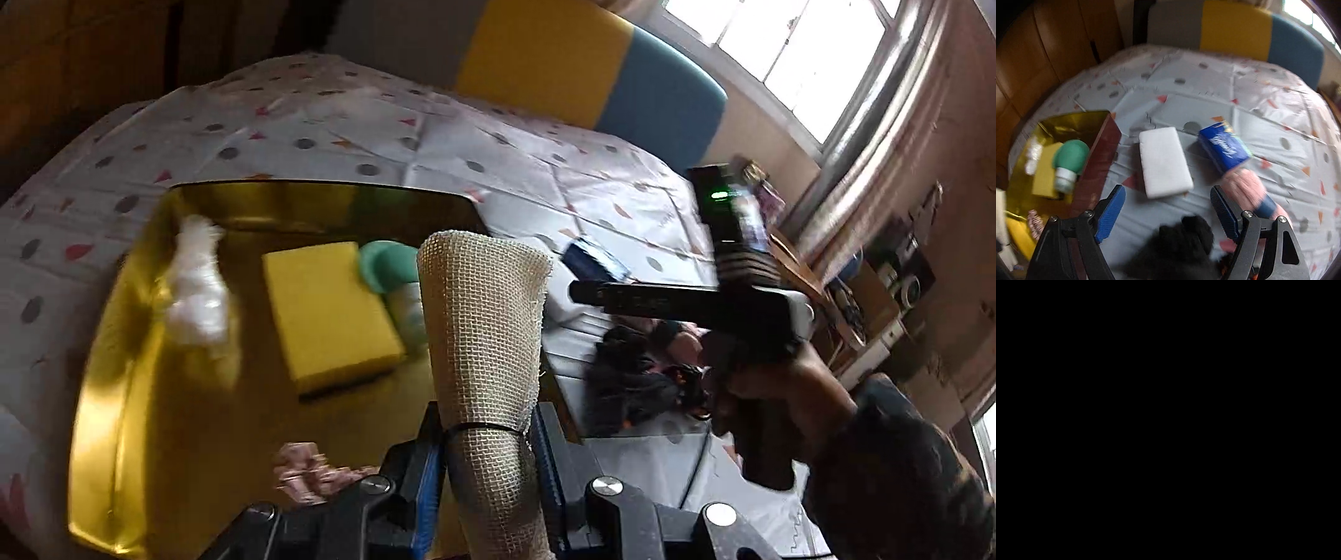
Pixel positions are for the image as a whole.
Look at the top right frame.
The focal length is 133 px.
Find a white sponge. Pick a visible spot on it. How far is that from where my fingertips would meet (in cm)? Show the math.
Where the fingertips would meet: pixel (1168, 186), depth: about 12.9 cm
White sponge: pixel (1164, 164), depth: about 16.4 cm
Forward = object depth - fingertip depth = 16.4 - 12.9 = 3.5 cm
Right of the fingertips: about -0.5 cm
Down from the fingertips: about -1.9 cm
Total distance = sqrt(forward^2 + right^2 + down^2) = sqrt(3.5^2 + (-0.5)^2 + (-1.9)^2) = 4.0 cm
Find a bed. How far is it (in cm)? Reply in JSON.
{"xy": [1265, 103], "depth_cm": 25.3}
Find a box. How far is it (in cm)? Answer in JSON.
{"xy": [1099, 155], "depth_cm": 15.7}
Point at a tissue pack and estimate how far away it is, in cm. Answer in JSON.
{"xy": [1224, 146], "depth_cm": 16.5}
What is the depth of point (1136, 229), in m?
0.140
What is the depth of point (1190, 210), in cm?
15.2
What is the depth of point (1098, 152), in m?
0.155
